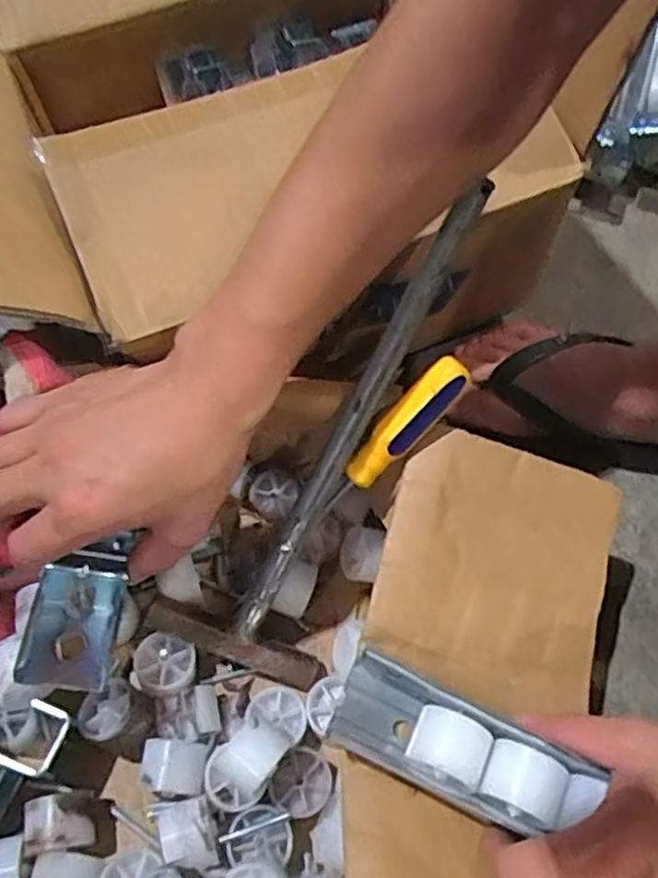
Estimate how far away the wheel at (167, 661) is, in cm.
40.3
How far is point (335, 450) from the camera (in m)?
0.36
